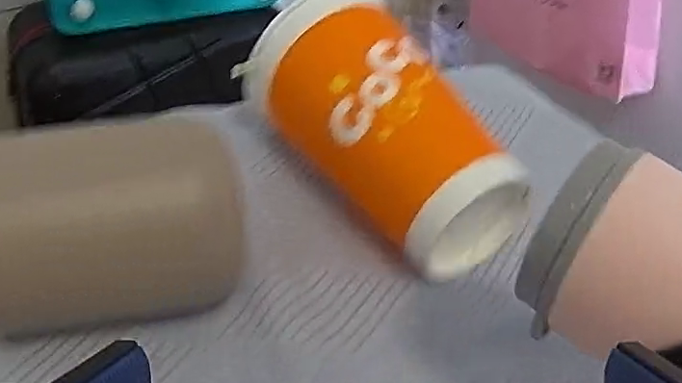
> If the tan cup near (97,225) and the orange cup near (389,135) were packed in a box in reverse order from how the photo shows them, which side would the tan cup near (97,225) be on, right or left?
right
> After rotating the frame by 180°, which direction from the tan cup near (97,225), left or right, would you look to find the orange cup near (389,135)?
left
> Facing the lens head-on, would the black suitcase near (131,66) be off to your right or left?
right
